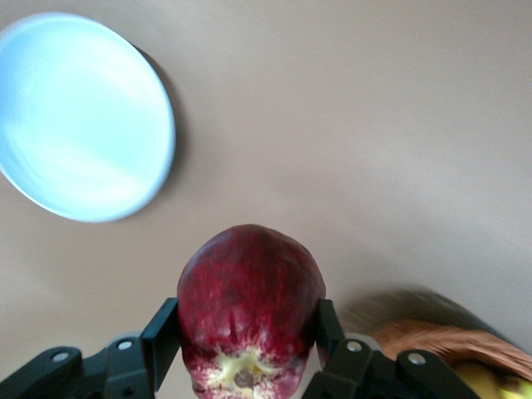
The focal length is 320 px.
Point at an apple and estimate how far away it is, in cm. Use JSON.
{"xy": [252, 286], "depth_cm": 12.5}
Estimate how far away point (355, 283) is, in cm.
38.4
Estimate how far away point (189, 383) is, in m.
0.435
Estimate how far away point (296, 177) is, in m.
0.353
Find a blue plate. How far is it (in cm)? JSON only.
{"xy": [87, 130], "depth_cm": 34.2}
